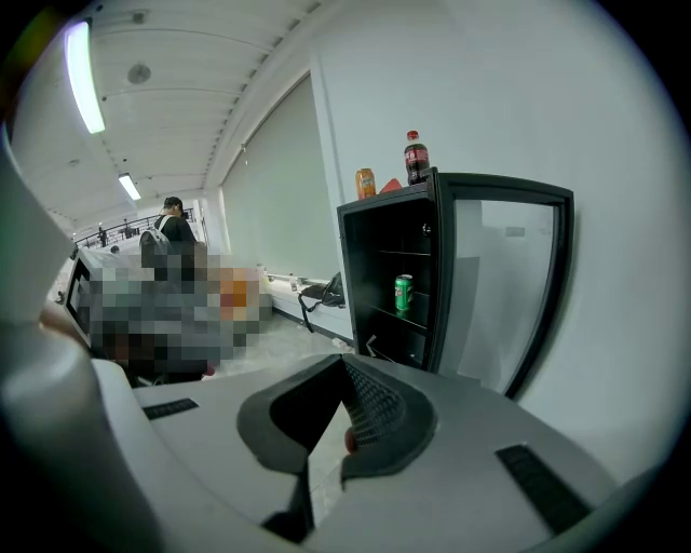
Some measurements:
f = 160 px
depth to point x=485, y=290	0.31 m.
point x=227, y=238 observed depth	3.15 m.
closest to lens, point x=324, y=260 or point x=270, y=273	Point x=324, y=260.
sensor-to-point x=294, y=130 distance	1.16 m.
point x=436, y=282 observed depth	0.28 m.
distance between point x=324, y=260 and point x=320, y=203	0.47 m.
